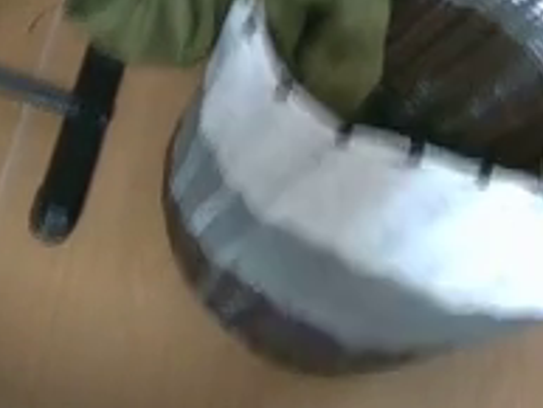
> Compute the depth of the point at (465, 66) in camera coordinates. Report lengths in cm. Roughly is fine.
The camera is 89 cm from the point at (465, 66).
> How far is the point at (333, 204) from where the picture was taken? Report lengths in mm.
That's 480 mm.
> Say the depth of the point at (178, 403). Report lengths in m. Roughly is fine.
Looks like 0.79 m.
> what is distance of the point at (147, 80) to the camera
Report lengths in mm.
Looks like 865 mm.
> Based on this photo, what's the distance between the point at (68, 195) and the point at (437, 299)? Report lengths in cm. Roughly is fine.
My estimate is 37 cm.
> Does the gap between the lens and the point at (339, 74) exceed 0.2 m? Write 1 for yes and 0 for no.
1
